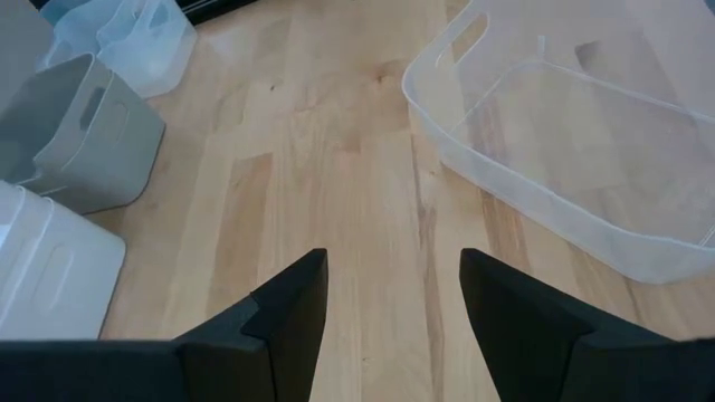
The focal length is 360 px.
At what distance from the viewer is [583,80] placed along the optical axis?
28.0 centimetres

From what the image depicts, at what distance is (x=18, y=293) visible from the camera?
279 millimetres

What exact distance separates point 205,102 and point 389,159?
0.274 meters

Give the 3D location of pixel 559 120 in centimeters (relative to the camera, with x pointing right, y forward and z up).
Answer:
(15.1, 27.3, 6.4)

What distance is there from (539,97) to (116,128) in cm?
41.3

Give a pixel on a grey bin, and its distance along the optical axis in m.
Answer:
(83,133), 0.346 m

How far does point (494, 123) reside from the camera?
0.955 feet

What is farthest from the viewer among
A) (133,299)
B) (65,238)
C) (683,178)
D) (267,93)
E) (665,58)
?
(267,93)

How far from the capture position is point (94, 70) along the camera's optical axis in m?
0.363

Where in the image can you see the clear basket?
(581,156)

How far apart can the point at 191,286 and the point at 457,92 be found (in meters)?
0.295

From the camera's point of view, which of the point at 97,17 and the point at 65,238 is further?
the point at 97,17

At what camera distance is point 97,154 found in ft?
1.181

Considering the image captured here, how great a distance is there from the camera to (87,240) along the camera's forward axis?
33.8 cm

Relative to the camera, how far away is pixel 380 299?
260mm

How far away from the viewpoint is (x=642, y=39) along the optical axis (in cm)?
27.8

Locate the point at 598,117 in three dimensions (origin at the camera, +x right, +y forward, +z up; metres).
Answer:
(0.174, 0.263, 0.064)

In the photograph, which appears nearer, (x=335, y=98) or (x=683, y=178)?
(x=683, y=178)

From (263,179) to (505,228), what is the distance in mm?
226
